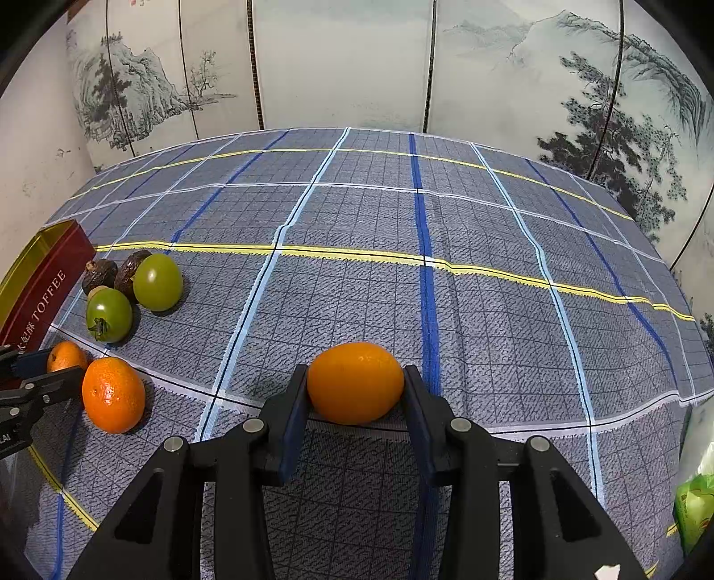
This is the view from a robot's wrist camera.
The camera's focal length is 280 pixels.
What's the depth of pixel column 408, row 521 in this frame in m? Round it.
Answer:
0.08
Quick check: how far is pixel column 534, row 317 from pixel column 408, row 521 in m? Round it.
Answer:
0.14
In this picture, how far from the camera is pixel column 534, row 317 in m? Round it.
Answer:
0.15
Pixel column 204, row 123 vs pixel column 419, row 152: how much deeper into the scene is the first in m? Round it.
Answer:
0.49
